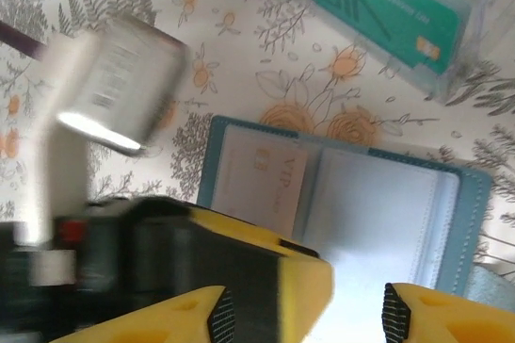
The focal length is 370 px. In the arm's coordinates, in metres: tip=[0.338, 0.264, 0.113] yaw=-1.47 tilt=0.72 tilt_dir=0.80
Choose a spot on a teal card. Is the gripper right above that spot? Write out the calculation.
Teal card: pixel (377, 11)
Where the gripper would land: (400, 251)
Gap right in the image ≈ 0.002 m
Gap up in the image ≈ 0.105 m
Image right, in the arm's axes = (cos(yaw), sin(yaw)) = (cos(-1.47), sin(-1.47)) = (0.101, -0.995)
Image up, in the arm's axes = (-sin(yaw), cos(yaw)) = (0.995, 0.101)
Move = gap right × image right + gap up × image up = 0.002 × (0.101, -0.995) + 0.105 × (0.995, 0.101) = (0.105, 0.009) m
Goal = tip + move = (0.338, 0.264) + (0.105, 0.009) = (0.443, 0.273) m
Distance to move = √(0.105² + 0.009²) = 0.105 m
Lined up (within 0.02 m)? 0.105 ≥ 0.02, so no
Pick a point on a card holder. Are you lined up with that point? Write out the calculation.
Card holder: pixel (377, 208)
Where the gripper would land: (400, 251)
Gap right in the image ≈ -0.010 m
Gap up in the image ≈ 0.020 m
Image right, in the arm's axes = (cos(yaw), sin(yaw)) = (cos(-1.47), sin(-1.47)) = (0.101, -0.995)
Image up, in the arm's axes = (-sin(yaw), cos(yaw)) = (0.995, 0.101)
Move = gap right × image right + gap up × image up = -0.010 × (0.101, -0.995) + 0.020 × (0.995, 0.101) = (0.019, 0.012) m
Goal = tip + move = (0.338, 0.264) + (0.019, 0.012) = (0.357, 0.276) m
Distance to move = √(0.019² + 0.012²) = 0.022 m
Lined up (within 0.02 m)? 0.022 ≥ 0.02, so no
